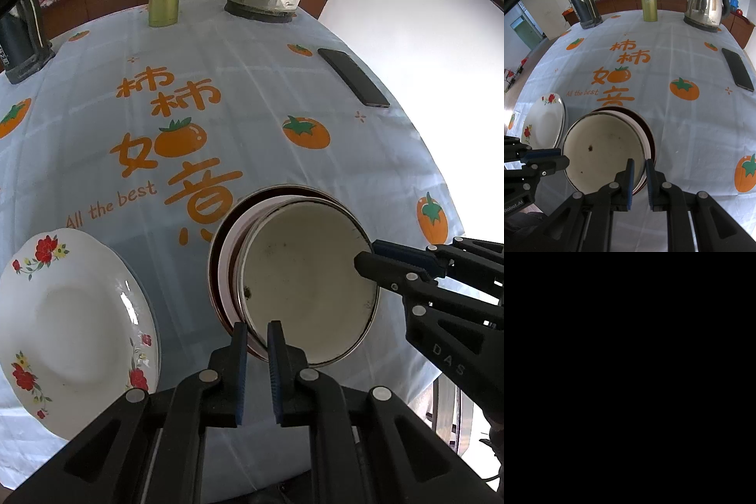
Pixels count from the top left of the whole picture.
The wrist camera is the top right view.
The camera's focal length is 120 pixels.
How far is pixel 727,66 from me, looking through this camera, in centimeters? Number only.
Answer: 21.8
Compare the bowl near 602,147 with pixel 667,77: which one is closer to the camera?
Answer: bowl near 602,147
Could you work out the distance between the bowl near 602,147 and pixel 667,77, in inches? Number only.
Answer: 7.7
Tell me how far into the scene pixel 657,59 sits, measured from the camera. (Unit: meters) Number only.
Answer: 0.257
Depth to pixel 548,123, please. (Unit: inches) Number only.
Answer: 9.6
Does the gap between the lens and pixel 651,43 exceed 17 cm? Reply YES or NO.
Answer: YES.
